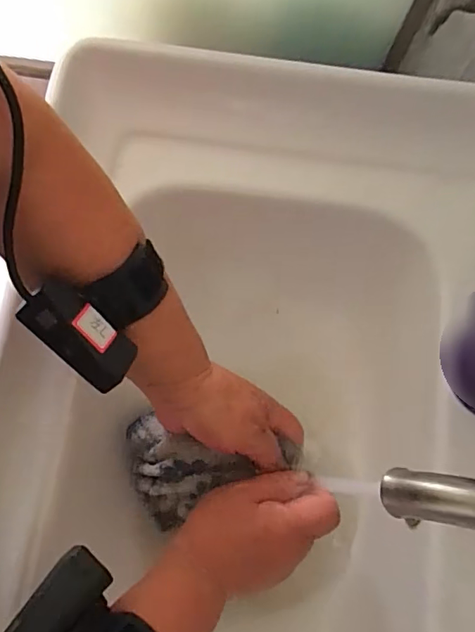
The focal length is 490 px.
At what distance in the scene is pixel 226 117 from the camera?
0.444 m

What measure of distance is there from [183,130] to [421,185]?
0.213m

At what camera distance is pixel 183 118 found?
443 mm

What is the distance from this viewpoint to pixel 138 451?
0.423 meters

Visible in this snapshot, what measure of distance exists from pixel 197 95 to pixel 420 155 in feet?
0.648

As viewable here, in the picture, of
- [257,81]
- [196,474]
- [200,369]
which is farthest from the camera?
[257,81]

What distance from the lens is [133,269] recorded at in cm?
30.2

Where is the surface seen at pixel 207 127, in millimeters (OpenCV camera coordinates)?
(-30, -163, 448)

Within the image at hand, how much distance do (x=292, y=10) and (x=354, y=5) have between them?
149 mm

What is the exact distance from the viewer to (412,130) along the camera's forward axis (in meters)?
0.453

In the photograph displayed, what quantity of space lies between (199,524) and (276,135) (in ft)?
1.078

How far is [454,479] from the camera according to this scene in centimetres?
29.0

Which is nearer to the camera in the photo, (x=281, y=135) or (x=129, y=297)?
(x=129, y=297)

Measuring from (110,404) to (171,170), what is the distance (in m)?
0.220

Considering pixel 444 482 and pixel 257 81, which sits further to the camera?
pixel 257 81

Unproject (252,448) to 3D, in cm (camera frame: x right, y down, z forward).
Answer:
(0.9, 9.6, 34.7)

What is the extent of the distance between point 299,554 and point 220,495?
66 mm

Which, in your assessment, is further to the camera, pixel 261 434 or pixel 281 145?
pixel 281 145

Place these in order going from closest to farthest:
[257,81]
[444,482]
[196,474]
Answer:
1. [444,482]
2. [196,474]
3. [257,81]

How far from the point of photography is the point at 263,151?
0.456m

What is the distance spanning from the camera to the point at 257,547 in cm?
32.1

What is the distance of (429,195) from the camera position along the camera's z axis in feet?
1.504

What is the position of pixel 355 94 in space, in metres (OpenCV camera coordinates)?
(0.093, -0.180, 0.440)
